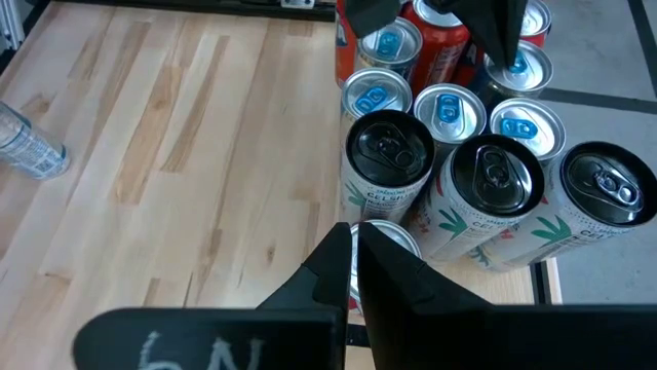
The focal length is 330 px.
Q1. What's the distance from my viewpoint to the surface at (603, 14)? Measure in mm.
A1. approx. 1659 mm

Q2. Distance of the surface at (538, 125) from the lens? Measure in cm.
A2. approx. 23.4 cm

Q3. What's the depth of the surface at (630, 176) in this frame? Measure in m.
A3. approx. 0.193 m

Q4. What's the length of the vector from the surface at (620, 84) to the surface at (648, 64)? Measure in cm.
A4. approx. 20.3 cm

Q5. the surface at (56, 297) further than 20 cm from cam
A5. yes

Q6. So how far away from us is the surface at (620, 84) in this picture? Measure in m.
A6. approx. 1.482 m

